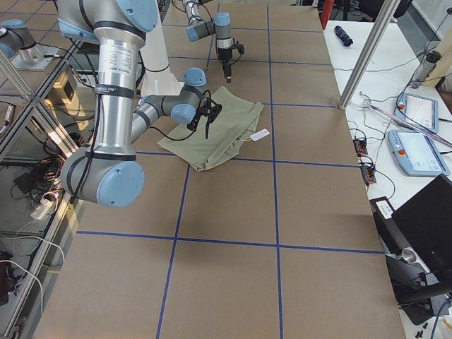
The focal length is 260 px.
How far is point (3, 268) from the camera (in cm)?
160.6
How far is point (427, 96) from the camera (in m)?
1.648
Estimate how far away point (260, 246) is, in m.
1.005
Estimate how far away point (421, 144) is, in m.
1.422
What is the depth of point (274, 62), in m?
1.695
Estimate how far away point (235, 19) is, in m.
2.009
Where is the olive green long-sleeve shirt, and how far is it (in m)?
(237, 121), 1.363 m
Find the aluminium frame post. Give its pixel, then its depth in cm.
(388, 10), 101.2 cm
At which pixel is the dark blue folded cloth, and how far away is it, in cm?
(340, 33), 202.7 cm
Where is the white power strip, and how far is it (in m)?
(37, 212), 1.832 m
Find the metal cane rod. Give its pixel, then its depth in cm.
(403, 120), 148.2 cm
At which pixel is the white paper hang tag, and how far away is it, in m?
(260, 134), 1.329 m
